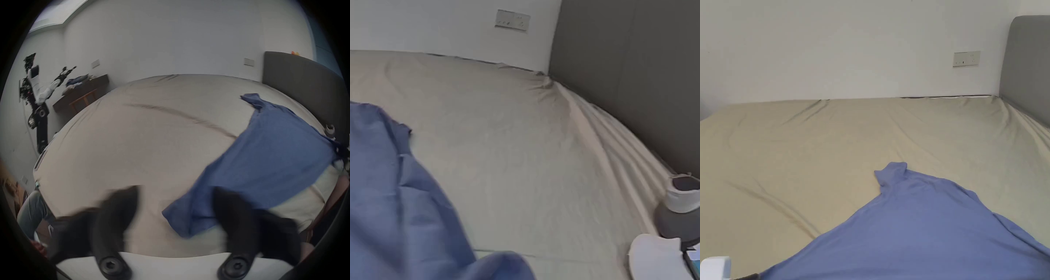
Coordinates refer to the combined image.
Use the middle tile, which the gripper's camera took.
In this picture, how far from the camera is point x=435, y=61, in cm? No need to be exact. roughly 103 centimeters
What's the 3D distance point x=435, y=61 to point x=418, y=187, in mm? roughly 959 millimeters
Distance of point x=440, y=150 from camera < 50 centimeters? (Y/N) Y
